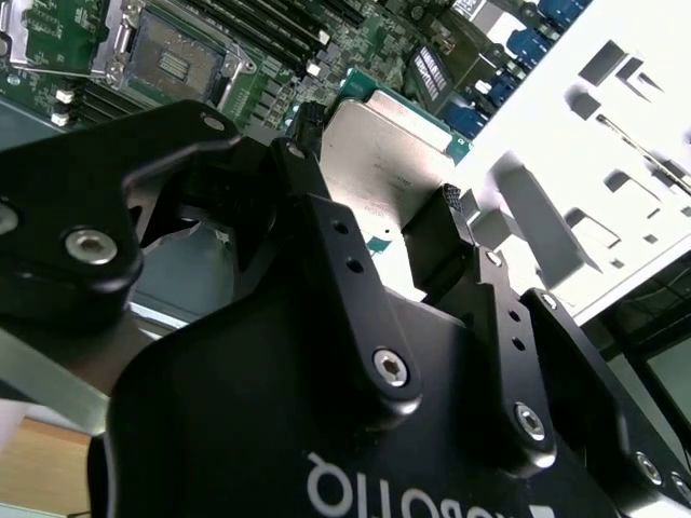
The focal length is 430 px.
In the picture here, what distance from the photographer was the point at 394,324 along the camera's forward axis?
7.7cm

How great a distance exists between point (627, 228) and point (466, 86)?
30.3cm

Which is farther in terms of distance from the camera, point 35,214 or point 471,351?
point 471,351

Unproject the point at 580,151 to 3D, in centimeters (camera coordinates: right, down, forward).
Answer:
(20.4, -9.1, 36.4)

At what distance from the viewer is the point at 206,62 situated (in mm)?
305

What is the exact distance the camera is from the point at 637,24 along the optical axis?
304 mm

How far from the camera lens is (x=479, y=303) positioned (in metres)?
0.11

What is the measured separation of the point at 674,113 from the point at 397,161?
33.0 centimetres

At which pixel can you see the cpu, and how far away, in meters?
(389, 151), 0.143 meters

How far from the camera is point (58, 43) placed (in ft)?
0.98

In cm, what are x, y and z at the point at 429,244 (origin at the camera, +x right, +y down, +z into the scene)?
(2.9, -0.4, 14.6)

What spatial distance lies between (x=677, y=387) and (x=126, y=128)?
169.9 centimetres

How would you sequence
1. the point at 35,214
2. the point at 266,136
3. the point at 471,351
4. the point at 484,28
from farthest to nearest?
the point at 484,28 > the point at 266,136 > the point at 471,351 > the point at 35,214

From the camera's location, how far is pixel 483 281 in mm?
113

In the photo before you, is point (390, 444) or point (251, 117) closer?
point (390, 444)

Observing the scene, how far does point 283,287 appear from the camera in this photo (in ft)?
0.27

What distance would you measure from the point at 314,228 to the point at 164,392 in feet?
0.14

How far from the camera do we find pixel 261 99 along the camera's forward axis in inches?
12.63
